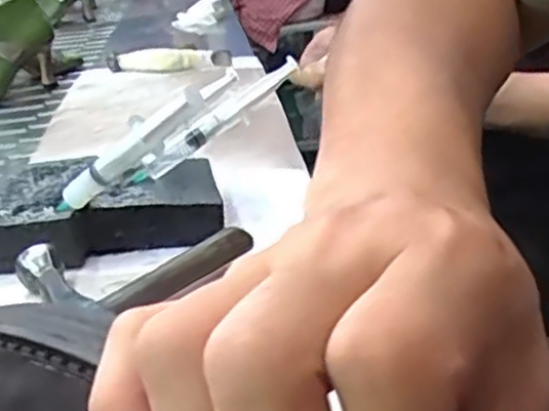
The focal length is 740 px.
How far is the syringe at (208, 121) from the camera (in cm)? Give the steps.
Edge pixels: (132, 181), (296, 61)
True size ≈ 14.5 cm
Apparent size = √((296 - 132)² + (181 - 61)²) = 203 px
Distance from the camera = focal length · true size / apparent size = 740 · 14.5 / 203 = 52.9 cm
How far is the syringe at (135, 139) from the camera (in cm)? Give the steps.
Edge pixels: (67, 210), (229, 68)
True size ≈ 13.0 cm
Apparent size = √((229 - 67)² + (210 - 68)²) = 215 px
Distance from the camera = focal length · true size / apparent size = 740 · 13.0 / 215 = 44.7 cm
